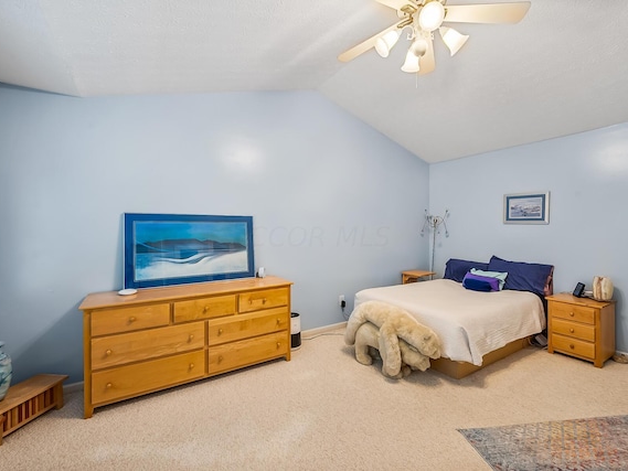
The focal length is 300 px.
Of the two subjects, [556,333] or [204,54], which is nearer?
[204,54]

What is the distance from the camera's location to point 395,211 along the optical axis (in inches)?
179

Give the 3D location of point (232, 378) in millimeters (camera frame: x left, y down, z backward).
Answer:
(725, 1279, -2670)

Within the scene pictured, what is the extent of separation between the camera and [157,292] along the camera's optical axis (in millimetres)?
2524

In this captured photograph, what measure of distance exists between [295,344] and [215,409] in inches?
47.0

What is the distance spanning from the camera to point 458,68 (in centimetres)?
282

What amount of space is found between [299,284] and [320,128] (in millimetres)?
1969

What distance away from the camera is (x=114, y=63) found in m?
2.18

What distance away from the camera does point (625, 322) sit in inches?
117

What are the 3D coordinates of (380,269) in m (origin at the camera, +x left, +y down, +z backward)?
(-0.98, 0.50, -4.37)

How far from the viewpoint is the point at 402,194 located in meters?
4.61

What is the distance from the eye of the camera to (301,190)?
12.0 ft

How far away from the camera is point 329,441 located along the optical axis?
73.9 inches

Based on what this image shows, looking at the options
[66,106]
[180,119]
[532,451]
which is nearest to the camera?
[532,451]

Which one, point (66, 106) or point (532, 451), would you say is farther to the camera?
point (66, 106)

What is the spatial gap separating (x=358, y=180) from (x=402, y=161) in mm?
977

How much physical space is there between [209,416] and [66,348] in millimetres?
1363

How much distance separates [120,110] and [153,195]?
769 mm

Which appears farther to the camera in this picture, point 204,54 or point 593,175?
point 593,175

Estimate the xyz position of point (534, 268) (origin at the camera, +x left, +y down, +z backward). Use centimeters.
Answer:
(-264, 39, -351)

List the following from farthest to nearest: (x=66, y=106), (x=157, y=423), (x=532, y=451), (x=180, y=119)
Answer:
1. (x=180, y=119)
2. (x=66, y=106)
3. (x=157, y=423)
4. (x=532, y=451)

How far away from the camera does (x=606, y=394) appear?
2.35m

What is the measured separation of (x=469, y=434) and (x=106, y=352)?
2.54m
